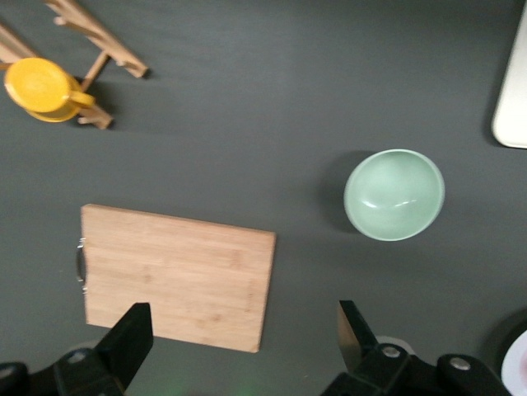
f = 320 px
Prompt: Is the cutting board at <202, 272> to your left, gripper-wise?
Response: yes

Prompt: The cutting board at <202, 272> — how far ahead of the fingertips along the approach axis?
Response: Approx. 38 cm.

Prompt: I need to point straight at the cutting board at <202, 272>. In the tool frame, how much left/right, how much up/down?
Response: Left 10 cm / down 9 cm.

